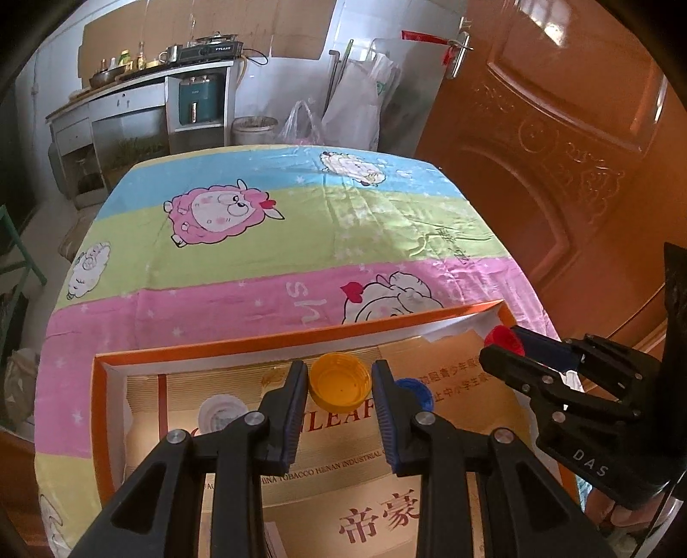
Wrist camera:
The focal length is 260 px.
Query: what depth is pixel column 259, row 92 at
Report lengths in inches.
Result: 49.1 inches
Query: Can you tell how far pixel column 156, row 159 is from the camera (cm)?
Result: 29.4 centimeters
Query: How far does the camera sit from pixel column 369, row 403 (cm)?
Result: 15.4 centimeters
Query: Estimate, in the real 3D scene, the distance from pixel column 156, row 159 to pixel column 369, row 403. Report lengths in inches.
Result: 17.4 inches
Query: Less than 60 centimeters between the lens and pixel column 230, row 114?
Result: Nope
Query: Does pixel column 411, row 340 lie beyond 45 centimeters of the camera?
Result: Nope
